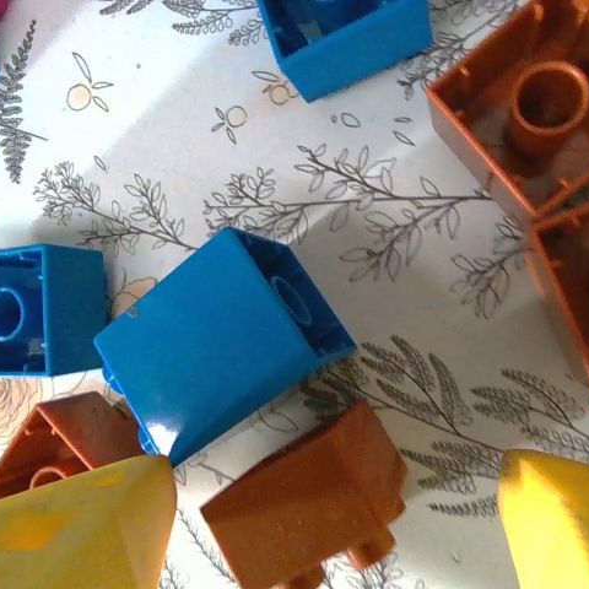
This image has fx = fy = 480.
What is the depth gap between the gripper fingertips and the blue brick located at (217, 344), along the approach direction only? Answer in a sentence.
The blue brick located at (217, 344) lies ahead of the gripper tips, along the gripper axis, by 0.008 meters.
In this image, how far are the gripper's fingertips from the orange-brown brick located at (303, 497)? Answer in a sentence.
Measured from the fingertips, the orange-brown brick located at (303, 497) is 0.011 meters away.
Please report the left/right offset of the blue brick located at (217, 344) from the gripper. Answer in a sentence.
The horizontal offset in the image from the tool tip to the blue brick located at (217, 344) is 0.022 meters to the left.
